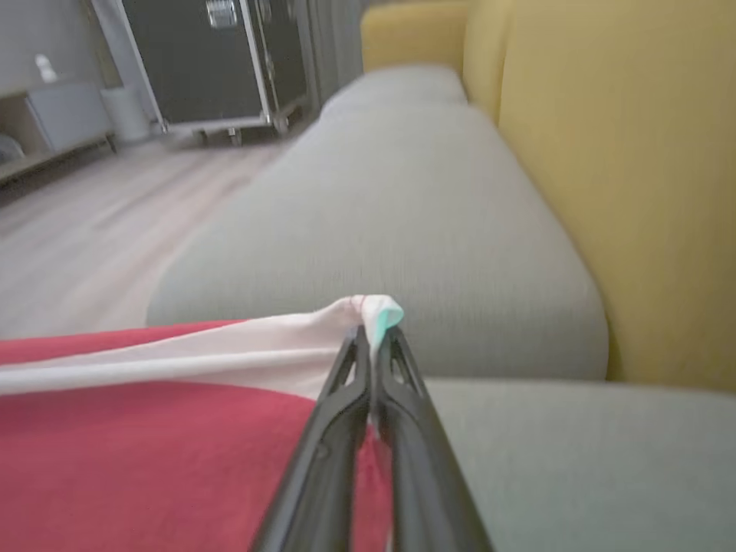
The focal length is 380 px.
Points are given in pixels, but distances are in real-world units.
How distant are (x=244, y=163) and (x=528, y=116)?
1677 millimetres

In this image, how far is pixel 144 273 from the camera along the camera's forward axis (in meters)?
1.23

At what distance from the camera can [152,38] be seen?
2.18m

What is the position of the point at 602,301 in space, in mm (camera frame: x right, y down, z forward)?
(289, 32, 460)

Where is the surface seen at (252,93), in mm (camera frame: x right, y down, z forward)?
(-671, -1060, 2278)

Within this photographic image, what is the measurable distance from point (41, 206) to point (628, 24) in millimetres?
2425

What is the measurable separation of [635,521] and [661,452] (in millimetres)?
57

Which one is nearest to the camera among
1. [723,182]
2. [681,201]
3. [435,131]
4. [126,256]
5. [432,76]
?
[723,182]

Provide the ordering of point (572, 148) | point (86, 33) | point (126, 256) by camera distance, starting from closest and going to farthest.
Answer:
1. point (572, 148)
2. point (126, 256)
3. point (86, 33)

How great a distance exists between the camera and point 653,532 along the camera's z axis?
0.565 feet

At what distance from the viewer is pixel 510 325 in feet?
1.32

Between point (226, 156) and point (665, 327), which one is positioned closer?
point (665, 327)

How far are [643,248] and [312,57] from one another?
10.779 ft

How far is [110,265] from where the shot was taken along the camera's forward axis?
1.29 meters

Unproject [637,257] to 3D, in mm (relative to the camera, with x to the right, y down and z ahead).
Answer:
(291, -20, 404)

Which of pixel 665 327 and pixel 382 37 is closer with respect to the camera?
pixel 665 327

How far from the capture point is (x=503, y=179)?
0.65 meters

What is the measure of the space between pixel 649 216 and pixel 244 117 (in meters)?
2.40

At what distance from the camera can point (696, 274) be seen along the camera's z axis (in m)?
0.33

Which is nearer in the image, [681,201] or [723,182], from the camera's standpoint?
[723,182]

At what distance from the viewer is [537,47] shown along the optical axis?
83.9 centimetres

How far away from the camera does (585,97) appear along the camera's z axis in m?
0.57

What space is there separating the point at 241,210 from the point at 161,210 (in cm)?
127.0
